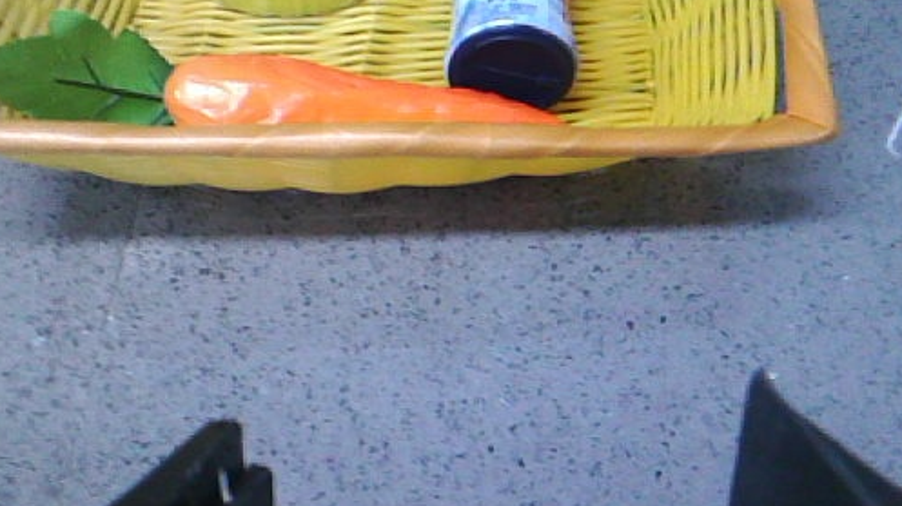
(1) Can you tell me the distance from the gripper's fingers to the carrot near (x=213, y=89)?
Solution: Distance is 21.5 centimetres.
